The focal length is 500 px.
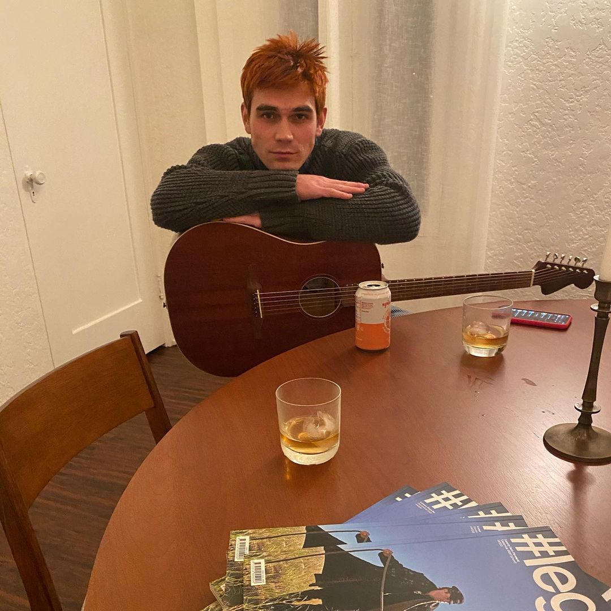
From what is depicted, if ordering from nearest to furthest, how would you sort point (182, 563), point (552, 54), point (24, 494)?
point (182, 563)
point (24, 494)
point (552, 54)

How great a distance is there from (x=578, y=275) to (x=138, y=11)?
7.74 feet

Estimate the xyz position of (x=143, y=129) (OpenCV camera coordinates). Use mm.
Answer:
(-840, -914, 2623)

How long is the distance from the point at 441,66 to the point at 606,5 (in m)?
0.57

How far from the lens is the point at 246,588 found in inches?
17.2

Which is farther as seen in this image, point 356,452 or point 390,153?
point 390,153

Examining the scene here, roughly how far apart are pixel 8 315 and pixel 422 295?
5.38 ft

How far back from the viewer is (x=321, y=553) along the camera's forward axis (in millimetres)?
471

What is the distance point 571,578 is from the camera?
1.47 feet

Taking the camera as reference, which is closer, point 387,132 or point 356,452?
point 356,452

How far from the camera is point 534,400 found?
2.61 feet

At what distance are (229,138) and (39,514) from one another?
5.72 ft

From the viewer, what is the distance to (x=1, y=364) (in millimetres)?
1989

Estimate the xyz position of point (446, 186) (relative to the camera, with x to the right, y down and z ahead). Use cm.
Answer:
(59, -50, 212)

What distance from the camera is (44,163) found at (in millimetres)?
2131

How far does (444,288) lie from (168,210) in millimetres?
778

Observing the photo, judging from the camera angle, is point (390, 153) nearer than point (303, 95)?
No

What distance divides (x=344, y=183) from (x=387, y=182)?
0.40 feet

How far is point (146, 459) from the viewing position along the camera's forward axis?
0.67 m

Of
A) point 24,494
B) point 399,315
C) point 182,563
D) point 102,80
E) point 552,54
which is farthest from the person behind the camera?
point 102,80

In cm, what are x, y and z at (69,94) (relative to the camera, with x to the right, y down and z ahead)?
(-104, -93, 222)

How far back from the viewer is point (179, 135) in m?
2.59

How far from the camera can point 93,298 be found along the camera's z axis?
2.46 m
